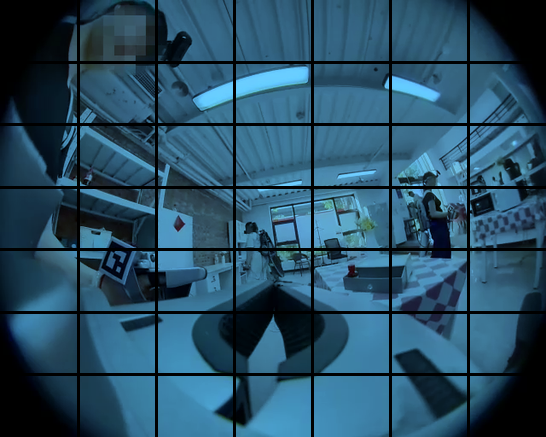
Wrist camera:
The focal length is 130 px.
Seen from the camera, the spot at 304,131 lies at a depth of 2.10 m.
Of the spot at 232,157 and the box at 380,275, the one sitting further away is the spot at 232,157.
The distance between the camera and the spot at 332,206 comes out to 4.54 m.
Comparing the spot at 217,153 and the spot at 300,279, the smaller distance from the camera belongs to the spot at 217,153.
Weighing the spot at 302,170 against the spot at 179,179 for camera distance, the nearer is the spot at 179,179.
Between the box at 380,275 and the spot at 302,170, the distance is 2.98 m.
